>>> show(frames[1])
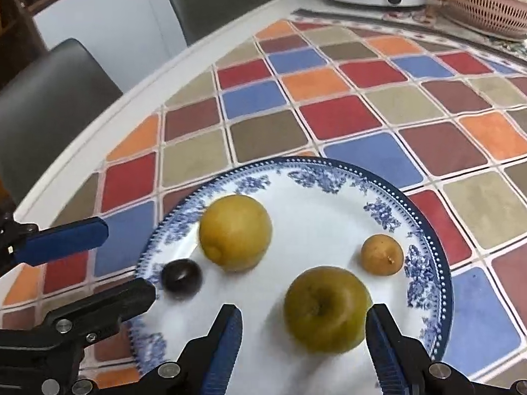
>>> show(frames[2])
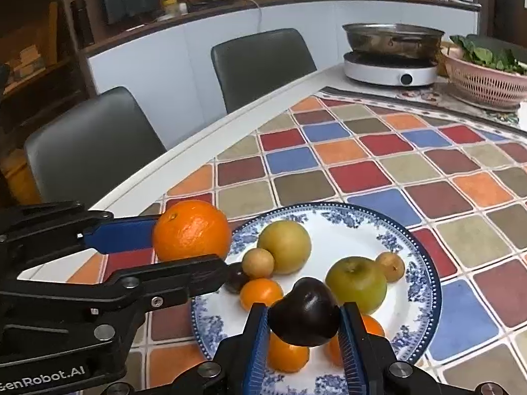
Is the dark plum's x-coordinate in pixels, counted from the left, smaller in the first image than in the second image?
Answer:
Yes.
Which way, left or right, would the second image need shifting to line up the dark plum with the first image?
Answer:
Left.
